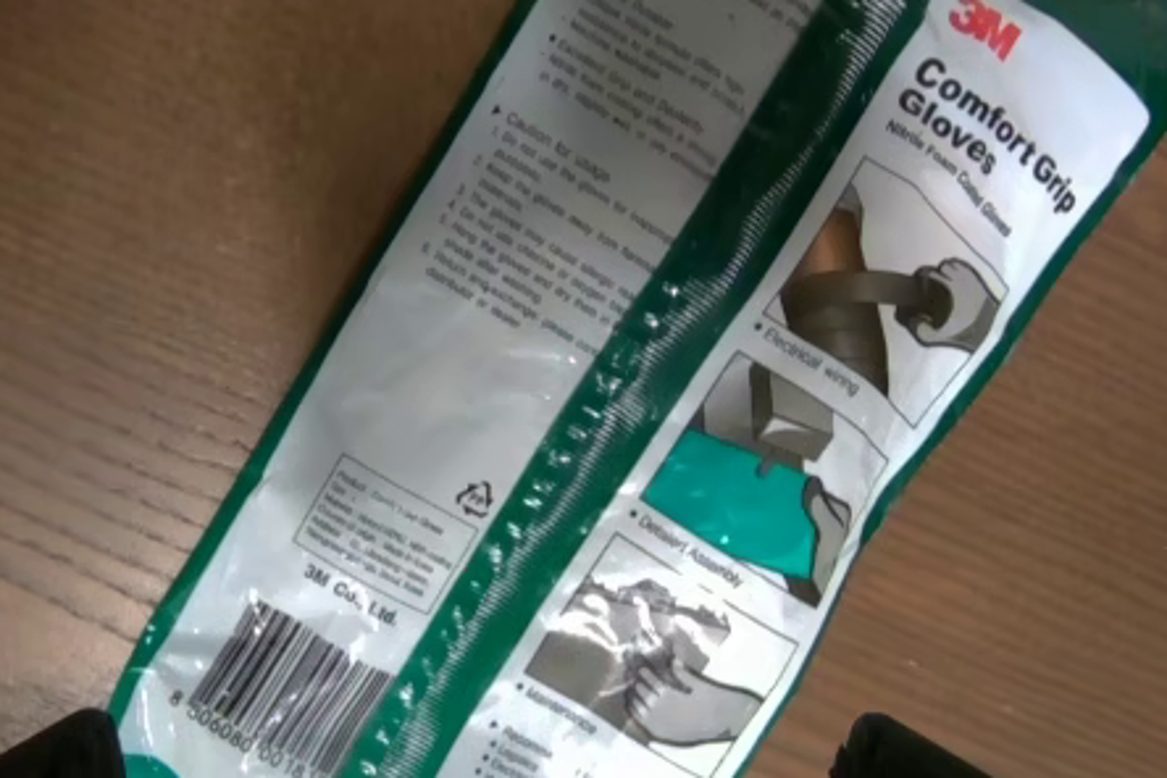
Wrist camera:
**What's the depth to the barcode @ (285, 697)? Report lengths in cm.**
19.1 cm

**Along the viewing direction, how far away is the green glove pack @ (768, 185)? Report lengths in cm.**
17.8 cm

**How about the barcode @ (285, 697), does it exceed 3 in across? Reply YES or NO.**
NO

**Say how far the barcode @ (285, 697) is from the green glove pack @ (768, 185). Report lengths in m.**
0.153 m

